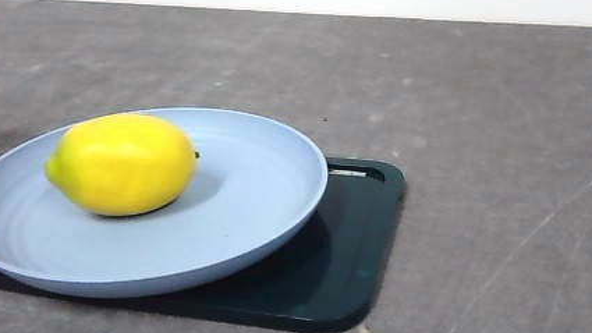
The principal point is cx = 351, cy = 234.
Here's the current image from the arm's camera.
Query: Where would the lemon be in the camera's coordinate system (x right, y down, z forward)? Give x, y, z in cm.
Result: (-12.2, -3.8, 33.3)
